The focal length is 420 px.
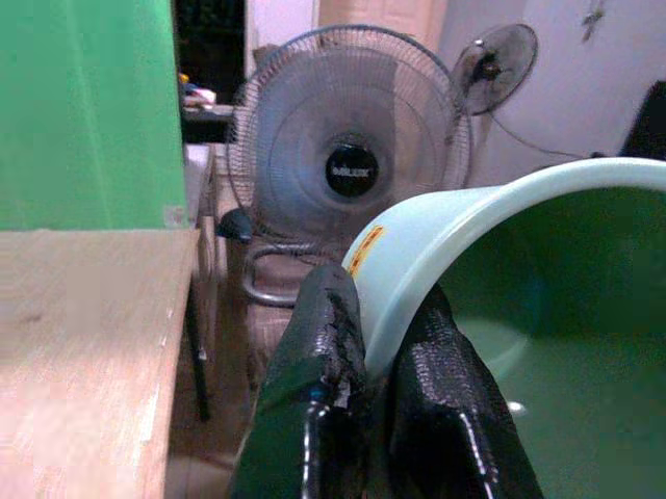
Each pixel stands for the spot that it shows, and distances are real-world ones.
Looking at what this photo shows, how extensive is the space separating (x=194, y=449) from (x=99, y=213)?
727 mm

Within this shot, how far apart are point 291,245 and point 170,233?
0.51 metres

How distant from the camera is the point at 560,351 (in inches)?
5.37

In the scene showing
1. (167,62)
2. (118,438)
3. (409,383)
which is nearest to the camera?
(409,383)

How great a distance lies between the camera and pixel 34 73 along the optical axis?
0.38 m

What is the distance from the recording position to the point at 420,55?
2.216 feet

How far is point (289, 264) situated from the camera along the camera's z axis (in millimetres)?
933

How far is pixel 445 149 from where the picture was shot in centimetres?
73.5

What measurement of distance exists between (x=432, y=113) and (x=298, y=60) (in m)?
0.24

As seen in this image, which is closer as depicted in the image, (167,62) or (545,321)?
(545,321)

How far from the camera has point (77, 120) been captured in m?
0.41

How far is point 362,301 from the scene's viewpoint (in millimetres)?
78

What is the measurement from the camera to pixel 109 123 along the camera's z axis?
0.41 m

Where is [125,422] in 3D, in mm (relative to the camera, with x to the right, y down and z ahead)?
(-127, 109, 259)

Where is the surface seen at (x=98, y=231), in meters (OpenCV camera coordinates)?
(-0.256, -0.015, 0.462)

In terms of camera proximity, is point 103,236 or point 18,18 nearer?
point 18,18

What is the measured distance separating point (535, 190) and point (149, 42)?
415mm

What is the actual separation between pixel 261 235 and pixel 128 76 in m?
0.62

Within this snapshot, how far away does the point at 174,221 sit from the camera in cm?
47.8

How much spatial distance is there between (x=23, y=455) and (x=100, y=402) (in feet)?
0.15

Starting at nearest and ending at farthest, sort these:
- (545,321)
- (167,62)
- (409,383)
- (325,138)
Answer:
(409,383) → (545,321) → (167,62) → (325,138)

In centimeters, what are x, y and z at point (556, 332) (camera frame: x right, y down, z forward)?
(7.4, 2.9, 13.9)

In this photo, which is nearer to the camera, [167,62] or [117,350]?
[117,350]
